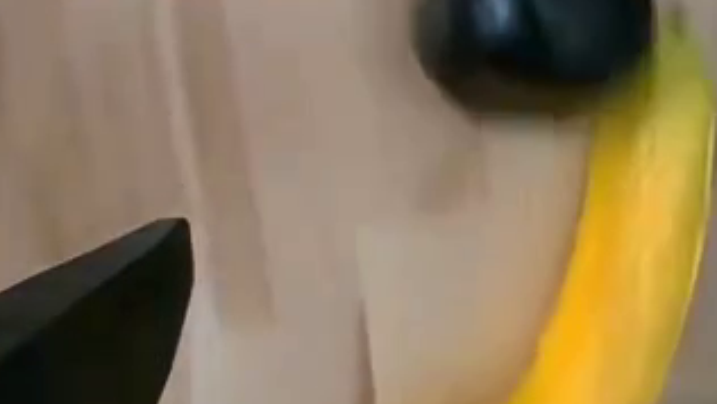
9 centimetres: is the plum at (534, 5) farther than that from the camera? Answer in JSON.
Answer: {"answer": true}
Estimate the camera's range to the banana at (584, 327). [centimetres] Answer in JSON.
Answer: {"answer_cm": 24.0}
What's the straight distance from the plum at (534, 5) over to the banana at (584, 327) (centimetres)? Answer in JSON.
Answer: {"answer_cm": 11.0}
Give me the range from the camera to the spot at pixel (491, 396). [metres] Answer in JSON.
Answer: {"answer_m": 0.266}
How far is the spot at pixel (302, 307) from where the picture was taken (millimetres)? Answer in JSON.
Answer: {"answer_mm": 240}
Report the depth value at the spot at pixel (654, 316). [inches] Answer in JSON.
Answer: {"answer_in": 9.1}
